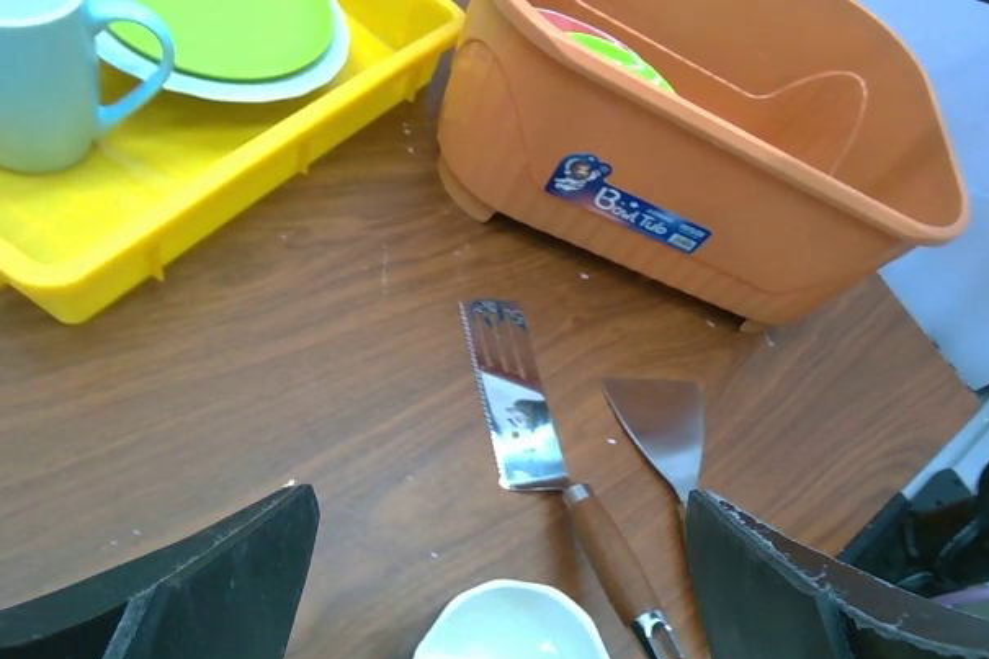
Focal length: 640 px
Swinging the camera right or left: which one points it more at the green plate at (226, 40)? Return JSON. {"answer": "left"}
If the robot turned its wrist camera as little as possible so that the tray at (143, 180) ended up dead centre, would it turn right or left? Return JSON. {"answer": "left"}
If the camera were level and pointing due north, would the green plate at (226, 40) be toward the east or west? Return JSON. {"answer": "west"}
